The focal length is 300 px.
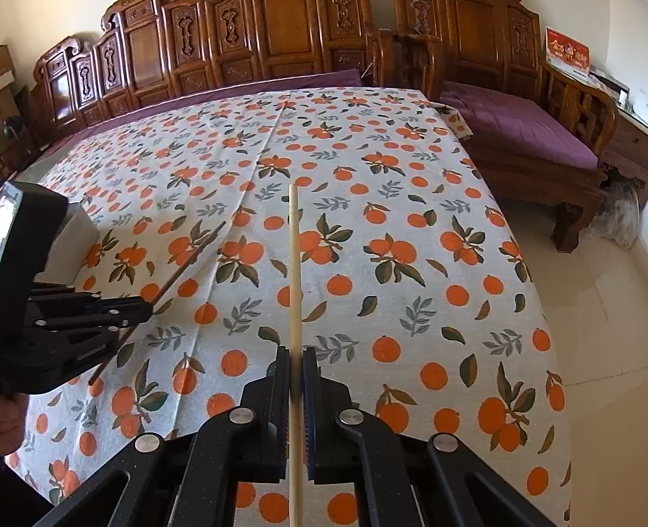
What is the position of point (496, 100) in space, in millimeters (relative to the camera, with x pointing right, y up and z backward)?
(638, 595, -848)

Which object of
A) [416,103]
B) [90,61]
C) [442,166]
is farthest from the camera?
[90,61]

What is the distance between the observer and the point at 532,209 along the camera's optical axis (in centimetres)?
106.9

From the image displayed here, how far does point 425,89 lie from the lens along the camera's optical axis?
703 mm

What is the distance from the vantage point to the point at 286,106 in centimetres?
53.9

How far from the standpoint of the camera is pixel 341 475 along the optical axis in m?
0.063

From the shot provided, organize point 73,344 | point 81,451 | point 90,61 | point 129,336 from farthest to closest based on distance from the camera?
point 90,61 > point 129,336 > point 81,451 > point 73,344

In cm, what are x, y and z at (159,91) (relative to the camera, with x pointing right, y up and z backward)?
(-77.4, 86.3, -113.8)

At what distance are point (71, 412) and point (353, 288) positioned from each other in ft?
0.903

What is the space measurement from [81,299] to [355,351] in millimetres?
216

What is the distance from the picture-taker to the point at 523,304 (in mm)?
223

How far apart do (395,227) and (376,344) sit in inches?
4.96

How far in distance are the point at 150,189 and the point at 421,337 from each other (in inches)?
15.68

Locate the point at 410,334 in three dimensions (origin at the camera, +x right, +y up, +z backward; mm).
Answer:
(65, -52, -214)

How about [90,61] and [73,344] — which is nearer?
[73,344]

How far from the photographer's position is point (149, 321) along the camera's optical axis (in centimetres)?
23.1

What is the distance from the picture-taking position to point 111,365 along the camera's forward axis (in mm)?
201

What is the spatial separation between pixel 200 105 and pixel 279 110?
0.844ft

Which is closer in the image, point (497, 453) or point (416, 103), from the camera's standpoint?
point (497, 453)

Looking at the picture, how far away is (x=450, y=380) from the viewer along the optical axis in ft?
0.616

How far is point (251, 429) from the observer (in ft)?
0.231

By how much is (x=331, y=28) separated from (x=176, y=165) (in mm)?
1025

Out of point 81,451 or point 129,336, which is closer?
point 81,451
